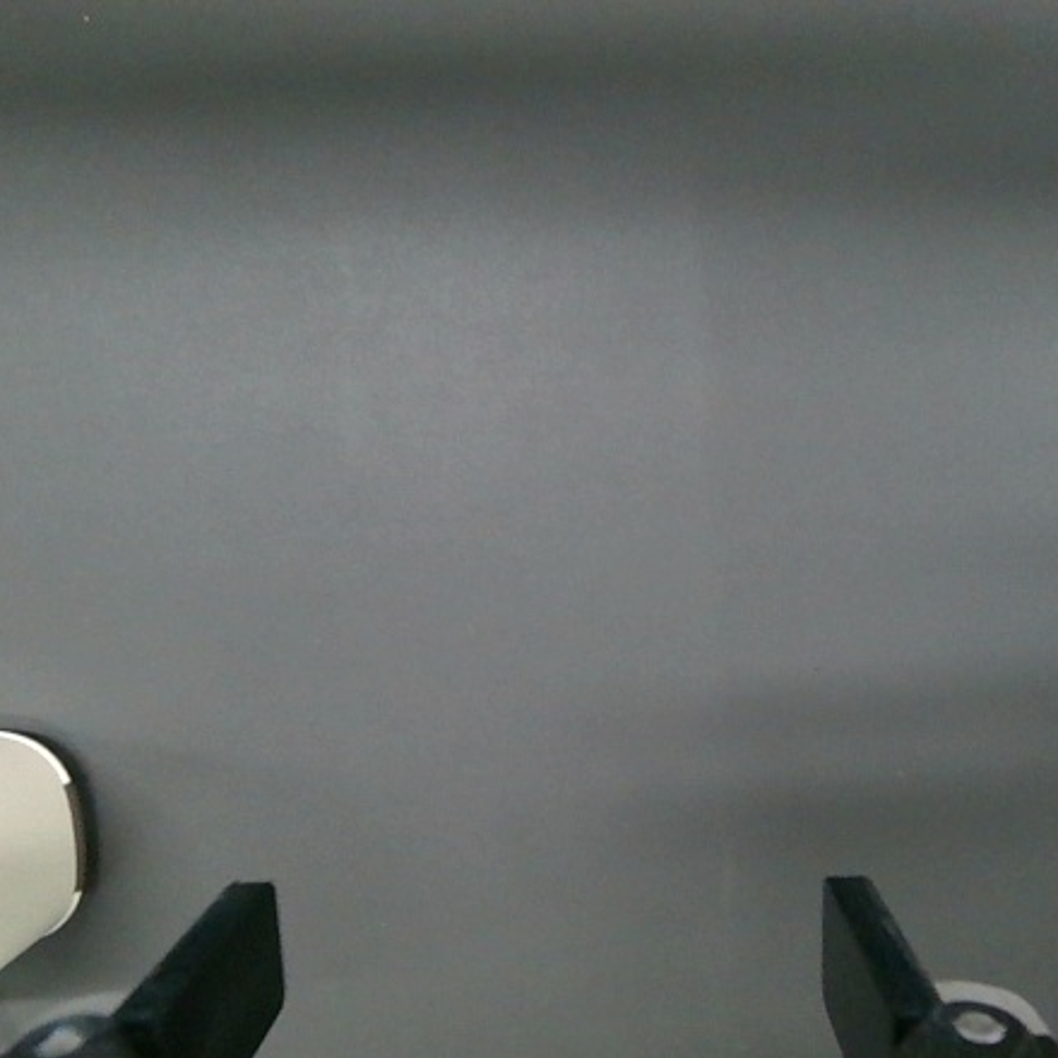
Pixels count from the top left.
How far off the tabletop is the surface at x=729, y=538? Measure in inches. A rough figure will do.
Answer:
0 inches
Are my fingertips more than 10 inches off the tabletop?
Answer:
yep
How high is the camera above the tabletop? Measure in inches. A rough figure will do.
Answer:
22 inches
